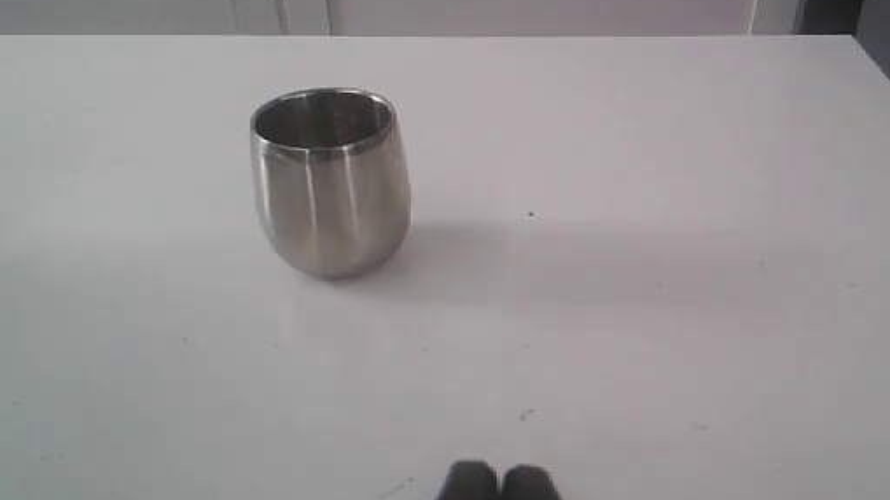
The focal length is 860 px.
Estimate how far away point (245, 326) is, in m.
0.409
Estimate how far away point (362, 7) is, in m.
1.085
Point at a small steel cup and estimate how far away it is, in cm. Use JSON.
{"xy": [329, 152], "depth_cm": 38.6}
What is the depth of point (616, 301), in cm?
42.0
